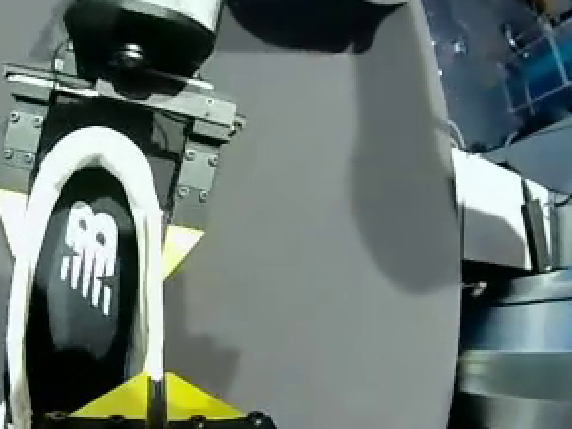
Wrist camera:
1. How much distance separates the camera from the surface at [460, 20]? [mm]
1924 millimeters
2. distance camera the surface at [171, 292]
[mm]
268 millimeters
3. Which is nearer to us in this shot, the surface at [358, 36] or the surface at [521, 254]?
the surface at [358, 36]
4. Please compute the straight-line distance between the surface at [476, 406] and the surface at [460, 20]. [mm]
1957 millimeters
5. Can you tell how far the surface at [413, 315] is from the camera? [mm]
361 millimeters
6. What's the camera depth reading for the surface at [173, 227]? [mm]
217 millimeters
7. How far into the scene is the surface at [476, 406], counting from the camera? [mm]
635 millimeters
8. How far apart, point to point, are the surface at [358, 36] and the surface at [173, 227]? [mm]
304 millimeters
